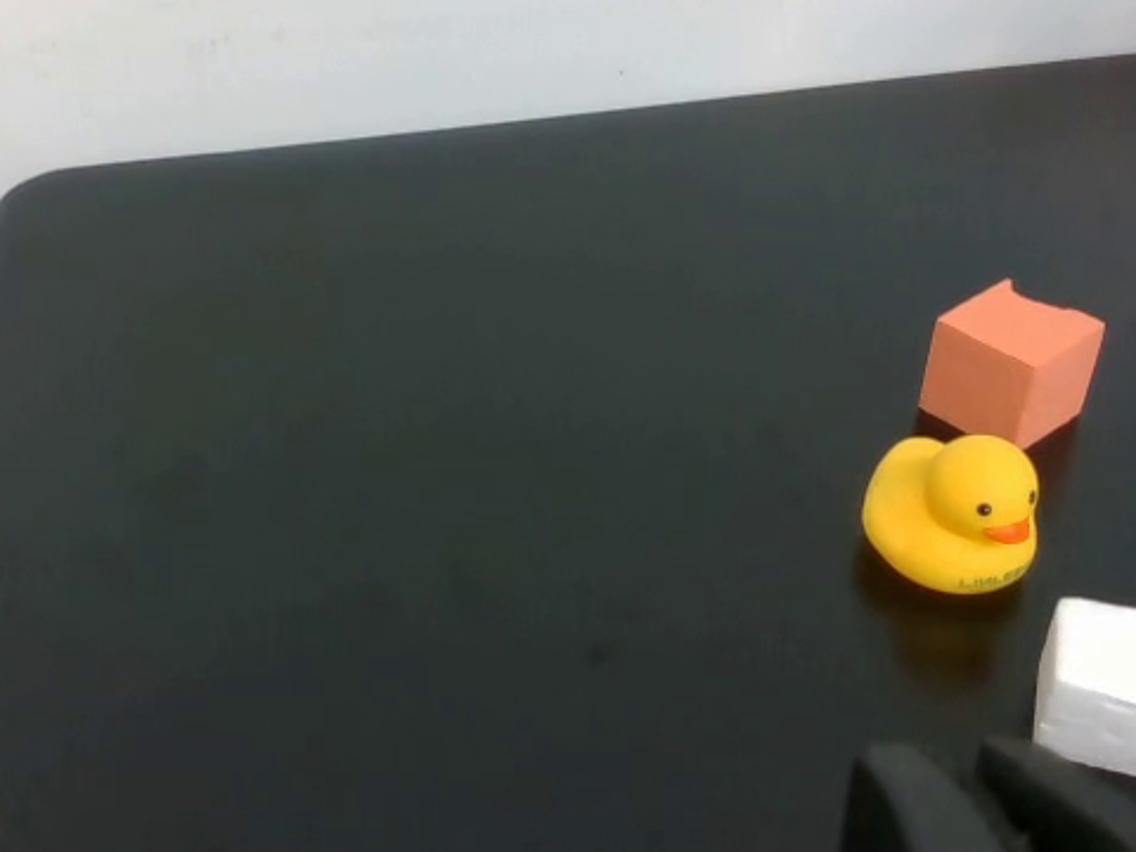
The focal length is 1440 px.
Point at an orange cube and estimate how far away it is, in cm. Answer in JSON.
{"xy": [1009, 363], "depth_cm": 46.1}
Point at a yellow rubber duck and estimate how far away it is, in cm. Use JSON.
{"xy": [952, 517], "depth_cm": 41.7}
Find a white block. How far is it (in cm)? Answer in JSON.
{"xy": [1101, 685], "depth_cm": 36.9}
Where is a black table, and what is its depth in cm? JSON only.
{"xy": [424, 590], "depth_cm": 44.4}
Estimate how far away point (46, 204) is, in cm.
66.1
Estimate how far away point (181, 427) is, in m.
0.519
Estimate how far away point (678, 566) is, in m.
0.445
